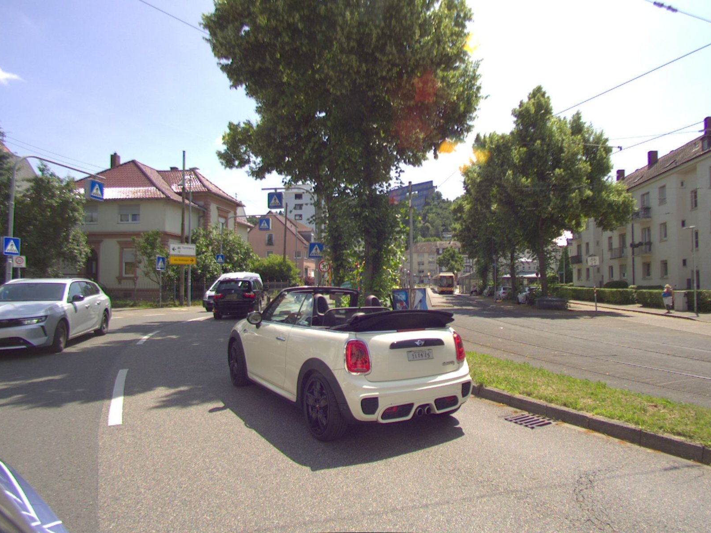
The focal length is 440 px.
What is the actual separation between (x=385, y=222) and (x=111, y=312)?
7.91 meters

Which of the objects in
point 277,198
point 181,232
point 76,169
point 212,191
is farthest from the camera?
point 212,191

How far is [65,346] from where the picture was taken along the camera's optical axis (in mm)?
9227

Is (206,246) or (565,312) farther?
(206,246)

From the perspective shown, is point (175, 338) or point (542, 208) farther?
point (542, 208)

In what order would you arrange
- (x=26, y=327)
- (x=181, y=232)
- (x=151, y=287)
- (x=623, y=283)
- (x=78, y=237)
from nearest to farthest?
(x=26, y=327) → (x=78, y=237) → (x=151, y=287) → (x=181, y=232) → (x=623, y=283)

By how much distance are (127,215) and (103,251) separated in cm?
304

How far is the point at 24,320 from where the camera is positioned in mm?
8541

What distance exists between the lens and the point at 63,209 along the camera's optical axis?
2690 cm

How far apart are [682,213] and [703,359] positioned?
29.8 m

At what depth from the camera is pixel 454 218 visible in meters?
49.5

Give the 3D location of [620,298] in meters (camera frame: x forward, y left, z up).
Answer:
(33.48, -20.36, -2.41)

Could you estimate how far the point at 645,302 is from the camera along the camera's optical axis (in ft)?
98.1

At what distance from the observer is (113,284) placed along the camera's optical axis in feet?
106

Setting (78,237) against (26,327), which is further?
(78,237)

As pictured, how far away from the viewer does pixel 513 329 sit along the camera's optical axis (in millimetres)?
14999

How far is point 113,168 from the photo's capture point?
3686 cm

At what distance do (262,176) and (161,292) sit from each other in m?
15.6

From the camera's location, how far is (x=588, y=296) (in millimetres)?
40155

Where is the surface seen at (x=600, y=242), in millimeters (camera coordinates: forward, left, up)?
(48701, -27339, 2564)

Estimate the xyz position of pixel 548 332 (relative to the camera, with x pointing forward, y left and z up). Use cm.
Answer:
(1400, -617, -206)

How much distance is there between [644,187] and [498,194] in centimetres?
1534

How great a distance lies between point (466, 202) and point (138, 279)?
2750cm
